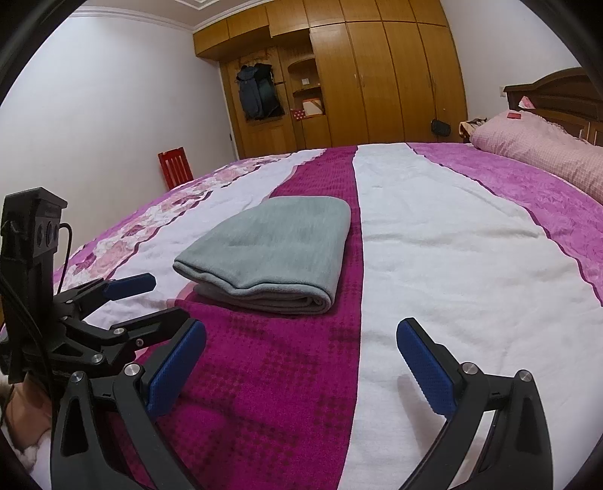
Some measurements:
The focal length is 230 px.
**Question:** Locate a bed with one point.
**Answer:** 452,245

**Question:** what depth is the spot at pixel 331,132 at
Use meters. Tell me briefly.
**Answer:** Depth: 2.31 m.

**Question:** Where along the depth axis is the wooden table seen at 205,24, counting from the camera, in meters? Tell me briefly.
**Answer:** This image doesn't seem to have a wooden table in it.

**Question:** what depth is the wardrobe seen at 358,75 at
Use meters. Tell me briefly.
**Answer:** 1.88 m or so.

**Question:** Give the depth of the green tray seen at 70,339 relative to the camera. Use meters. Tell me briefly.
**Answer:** This photo doesn't show any green tray.

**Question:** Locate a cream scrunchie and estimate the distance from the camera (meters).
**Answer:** There isn't a cream scrunchie in this view.

